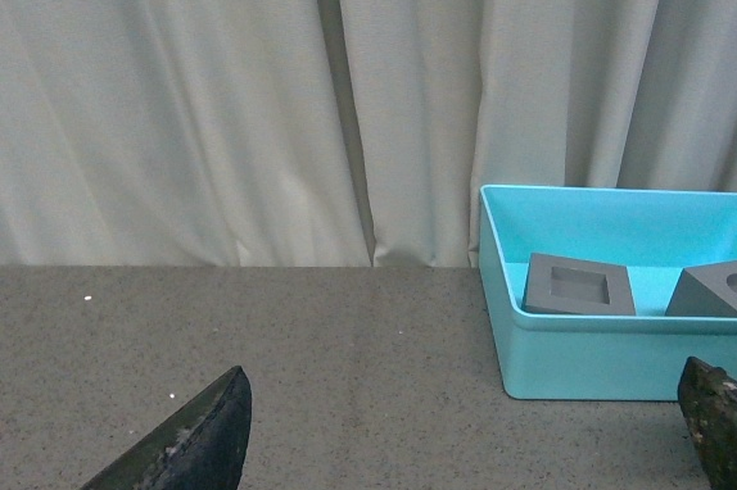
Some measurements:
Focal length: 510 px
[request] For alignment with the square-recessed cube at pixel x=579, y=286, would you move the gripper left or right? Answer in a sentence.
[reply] With the gripper as reference, the square-recessed cube at pixel x=579, y=286 sits to the right.
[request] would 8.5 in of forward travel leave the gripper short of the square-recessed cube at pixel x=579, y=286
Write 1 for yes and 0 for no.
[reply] 1
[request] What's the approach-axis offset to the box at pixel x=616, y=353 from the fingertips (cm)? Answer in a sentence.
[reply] Measured along the approach axis, the fingertips are short of the box at pixel x=616, y=353 by 24.8 cm.
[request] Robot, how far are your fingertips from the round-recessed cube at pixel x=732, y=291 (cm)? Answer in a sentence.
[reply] The gap between the jaw tips and the round-recessed cube at pixel x=732, y=291 is about 44.9 cm.
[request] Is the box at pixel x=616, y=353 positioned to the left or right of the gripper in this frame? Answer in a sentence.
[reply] With respect to the fingers, the box at pixel x=616, y=353 is located on the right.
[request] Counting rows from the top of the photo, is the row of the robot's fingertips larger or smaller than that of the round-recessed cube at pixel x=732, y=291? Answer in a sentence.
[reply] The row number is larger for the robot's fingertips.
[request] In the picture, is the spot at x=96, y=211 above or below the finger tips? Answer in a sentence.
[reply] The spot at x=96, y=211 appears above the finger tips in the picture.
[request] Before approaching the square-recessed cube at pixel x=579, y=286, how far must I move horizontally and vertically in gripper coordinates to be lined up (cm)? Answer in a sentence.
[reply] The gripper should go 14.7 cm to the right and 17.1 cm down.
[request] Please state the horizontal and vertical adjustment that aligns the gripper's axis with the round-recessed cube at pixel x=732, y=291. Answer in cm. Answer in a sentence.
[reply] It's 27.8 cm to the right and 16.5 cm down in the gripper's frame.
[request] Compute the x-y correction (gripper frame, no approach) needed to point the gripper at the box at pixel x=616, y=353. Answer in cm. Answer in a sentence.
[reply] The gripper should go 15.6 cm to the right and 18.5 cm down.
